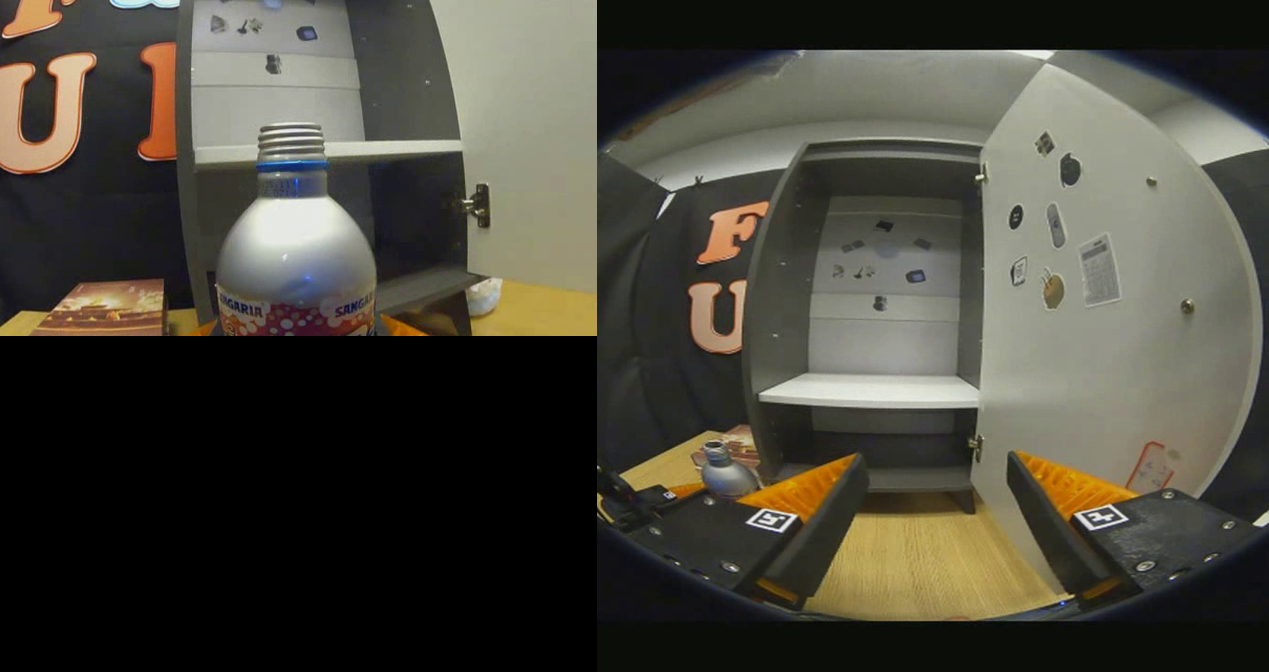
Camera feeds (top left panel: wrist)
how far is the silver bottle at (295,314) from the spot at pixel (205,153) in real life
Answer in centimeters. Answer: 21 cm
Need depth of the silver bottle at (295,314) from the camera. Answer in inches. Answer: 4 in
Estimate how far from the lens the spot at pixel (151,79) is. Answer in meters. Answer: 0.67 m
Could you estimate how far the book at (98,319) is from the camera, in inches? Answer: 13 in
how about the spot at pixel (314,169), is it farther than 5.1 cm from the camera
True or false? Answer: true
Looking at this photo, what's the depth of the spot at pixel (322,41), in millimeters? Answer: 650 mm
